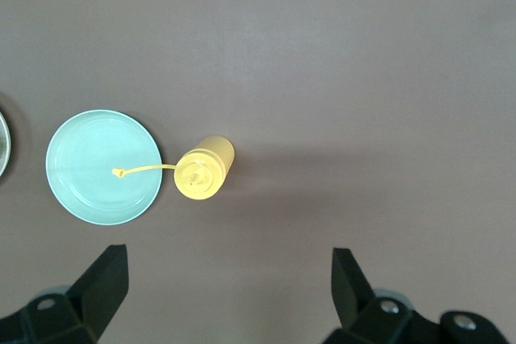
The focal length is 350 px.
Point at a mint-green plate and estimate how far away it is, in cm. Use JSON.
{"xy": [98, 141], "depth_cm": 59.3}
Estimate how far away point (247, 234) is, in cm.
61.3
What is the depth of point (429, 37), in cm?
57.1
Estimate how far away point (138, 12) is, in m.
0.577
